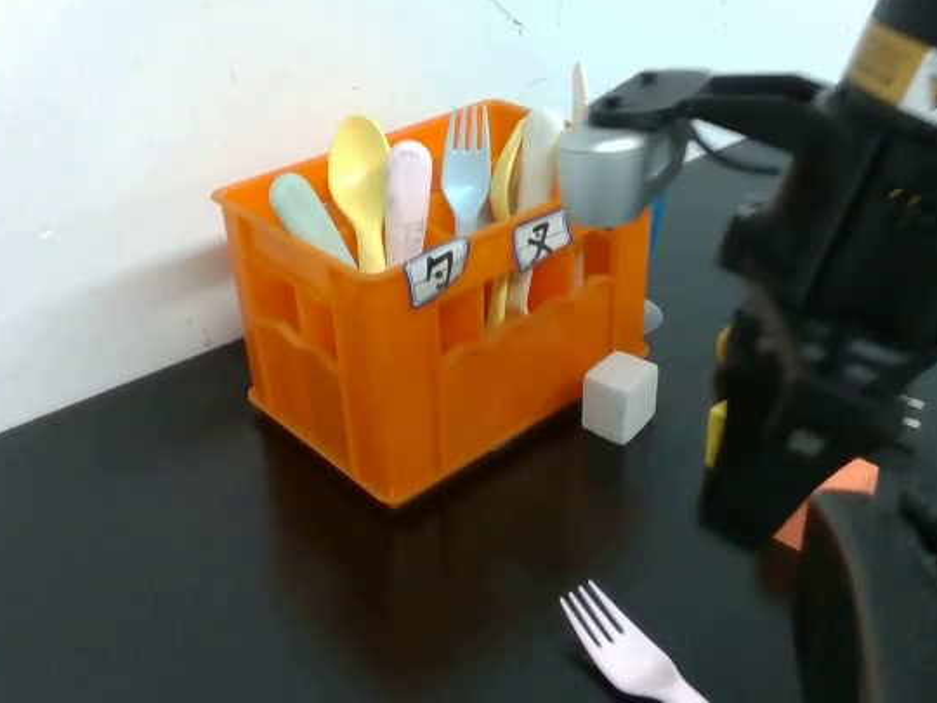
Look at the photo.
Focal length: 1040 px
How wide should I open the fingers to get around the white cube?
0.038 meters.
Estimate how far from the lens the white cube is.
0.548 meters.
